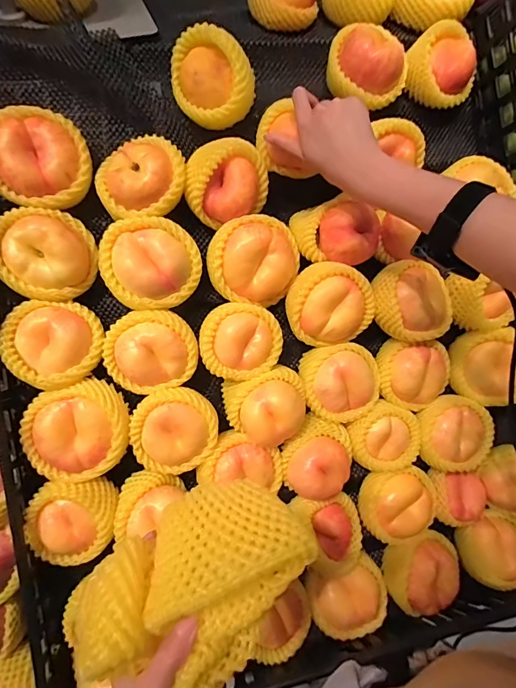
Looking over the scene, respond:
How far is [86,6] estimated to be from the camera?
0.476 meters

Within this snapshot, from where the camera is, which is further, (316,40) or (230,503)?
(316,40)

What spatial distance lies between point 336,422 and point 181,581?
0.304 m

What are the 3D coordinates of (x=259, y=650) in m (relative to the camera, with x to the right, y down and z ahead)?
(0.002, 0.380, 0.454)

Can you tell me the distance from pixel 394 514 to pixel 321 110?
49.2cm

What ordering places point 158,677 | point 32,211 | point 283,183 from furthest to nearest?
1. point 283,183
2. point 32,211
3. point 158,677

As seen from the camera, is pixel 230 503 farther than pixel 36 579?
No

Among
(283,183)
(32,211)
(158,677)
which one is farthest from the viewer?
(283,183)

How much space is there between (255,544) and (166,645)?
0.279 feet

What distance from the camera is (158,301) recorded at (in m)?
0.414

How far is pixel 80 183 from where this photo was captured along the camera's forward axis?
0.412 metres

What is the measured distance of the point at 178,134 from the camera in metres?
0.447

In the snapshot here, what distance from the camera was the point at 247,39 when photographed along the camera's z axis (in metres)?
0.490

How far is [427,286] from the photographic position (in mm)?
465

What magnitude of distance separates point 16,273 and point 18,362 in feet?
0.315

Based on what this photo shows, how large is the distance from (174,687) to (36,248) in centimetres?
40.6

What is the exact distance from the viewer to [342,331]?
456 millimetres

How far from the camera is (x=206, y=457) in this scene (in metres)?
0.444

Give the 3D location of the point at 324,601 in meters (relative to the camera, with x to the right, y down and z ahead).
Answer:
(0.088, 0.340, 0.482)

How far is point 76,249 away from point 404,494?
20.20 inches

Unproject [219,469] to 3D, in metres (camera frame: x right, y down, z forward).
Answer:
(-0.047, 0.153, 0.445)

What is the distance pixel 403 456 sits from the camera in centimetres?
49.0

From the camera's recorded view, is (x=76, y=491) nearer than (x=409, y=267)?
Yes
